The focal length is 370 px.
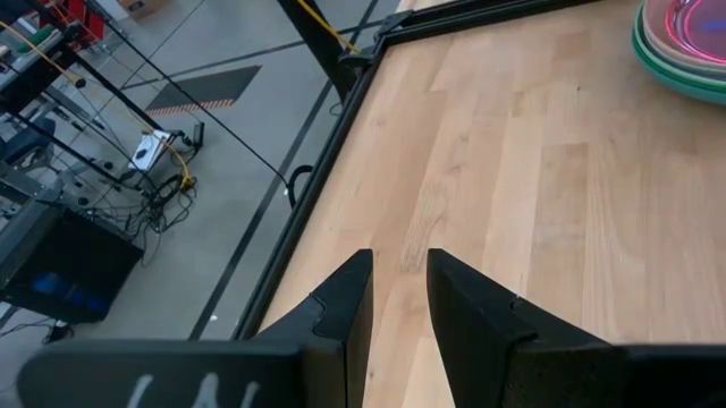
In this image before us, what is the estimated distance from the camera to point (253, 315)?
0.456 metres

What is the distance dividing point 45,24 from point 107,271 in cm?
168.2

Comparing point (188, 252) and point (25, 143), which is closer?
point (188, 252)

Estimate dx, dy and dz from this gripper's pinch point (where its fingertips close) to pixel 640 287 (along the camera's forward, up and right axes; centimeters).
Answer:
(20.0, -4.9, 22.4)

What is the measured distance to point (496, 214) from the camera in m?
0.412

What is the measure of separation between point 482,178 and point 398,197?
110 mm

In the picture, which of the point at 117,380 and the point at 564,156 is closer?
the point at 117,380

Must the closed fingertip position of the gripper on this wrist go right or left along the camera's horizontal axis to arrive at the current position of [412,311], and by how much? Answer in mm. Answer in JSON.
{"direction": "right", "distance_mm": 39}

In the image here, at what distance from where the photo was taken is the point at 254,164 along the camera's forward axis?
2572 millimetres

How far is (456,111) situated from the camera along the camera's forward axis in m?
0.545

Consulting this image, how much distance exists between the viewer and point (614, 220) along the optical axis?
1.157 ft

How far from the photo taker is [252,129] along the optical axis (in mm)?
2897

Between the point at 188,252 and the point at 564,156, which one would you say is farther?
the point at 188,252

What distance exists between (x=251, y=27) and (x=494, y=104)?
461.9 centimetres

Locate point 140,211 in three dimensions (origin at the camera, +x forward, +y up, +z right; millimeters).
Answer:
(2715, -25, -1680)

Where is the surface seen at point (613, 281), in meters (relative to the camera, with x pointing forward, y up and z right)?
(0.321, -0.065, 0.218)

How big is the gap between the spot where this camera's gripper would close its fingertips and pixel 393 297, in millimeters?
309

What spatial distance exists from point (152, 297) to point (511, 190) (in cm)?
234.0

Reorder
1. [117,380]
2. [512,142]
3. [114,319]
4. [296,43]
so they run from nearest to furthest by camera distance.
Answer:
[117,380]
[512,142]
[114,319]
[296,43]

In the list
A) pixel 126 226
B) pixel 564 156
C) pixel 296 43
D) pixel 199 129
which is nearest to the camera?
pixel 564 156

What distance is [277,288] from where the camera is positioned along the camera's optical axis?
48.8 cm

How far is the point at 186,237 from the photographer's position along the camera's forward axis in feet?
7.861

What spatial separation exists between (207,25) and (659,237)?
19.638 feet

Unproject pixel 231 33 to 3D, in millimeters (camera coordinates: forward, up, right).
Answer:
(4558, 2184, -1672)

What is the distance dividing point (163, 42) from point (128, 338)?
469.4 cm

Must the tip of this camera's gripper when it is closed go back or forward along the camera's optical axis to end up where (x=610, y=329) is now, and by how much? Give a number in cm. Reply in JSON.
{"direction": "forward", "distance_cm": 19.1}

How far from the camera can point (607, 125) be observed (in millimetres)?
420
